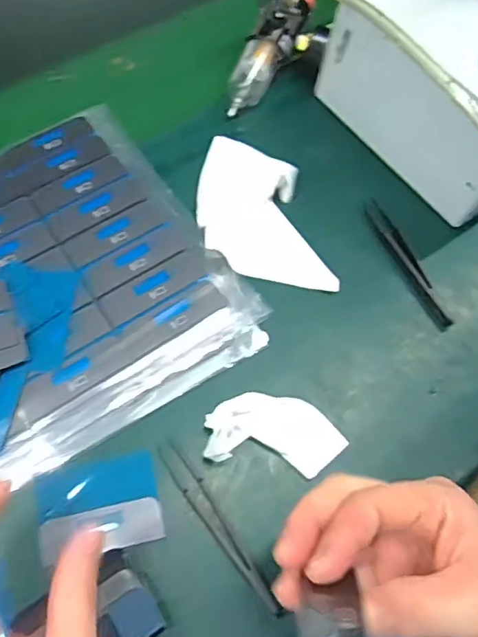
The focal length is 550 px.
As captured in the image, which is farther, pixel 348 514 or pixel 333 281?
pixel 333 281

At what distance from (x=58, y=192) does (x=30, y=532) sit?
0.762ft

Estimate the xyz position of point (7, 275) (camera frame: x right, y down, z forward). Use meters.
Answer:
(-0.157, -0.029, 0.357)

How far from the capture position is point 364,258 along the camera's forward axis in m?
0.41

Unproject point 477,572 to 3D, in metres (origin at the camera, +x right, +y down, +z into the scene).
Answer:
(0.095, 0.101, 0.236)

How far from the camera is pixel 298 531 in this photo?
24.2 centimetres

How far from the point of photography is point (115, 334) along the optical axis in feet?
1.16

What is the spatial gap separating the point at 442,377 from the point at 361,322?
0.207 ft

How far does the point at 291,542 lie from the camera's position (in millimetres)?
239

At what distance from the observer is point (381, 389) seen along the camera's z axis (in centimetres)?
37.5

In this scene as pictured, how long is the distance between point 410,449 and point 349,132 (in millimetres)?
262

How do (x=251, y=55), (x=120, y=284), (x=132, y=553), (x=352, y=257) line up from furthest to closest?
(x=251, y=55)
(x=352, y=257)
(x=120, y=284)
(x=132, y=553)

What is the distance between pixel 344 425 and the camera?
1.191 ft

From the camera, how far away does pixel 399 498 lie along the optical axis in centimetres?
24.6

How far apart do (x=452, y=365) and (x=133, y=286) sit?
8.81 inches

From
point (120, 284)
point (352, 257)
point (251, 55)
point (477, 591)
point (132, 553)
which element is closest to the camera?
point (477, 591)

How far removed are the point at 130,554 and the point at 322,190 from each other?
0.29 metres

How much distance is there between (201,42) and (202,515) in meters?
0.42

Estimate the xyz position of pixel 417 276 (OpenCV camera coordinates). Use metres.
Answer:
(0.127, -0.031, 0.403)

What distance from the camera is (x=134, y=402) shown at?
0.34 meters

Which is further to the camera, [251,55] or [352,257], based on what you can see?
[251,55]

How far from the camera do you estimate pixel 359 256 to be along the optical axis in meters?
0.41

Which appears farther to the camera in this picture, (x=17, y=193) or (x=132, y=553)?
(x=17, y=193)
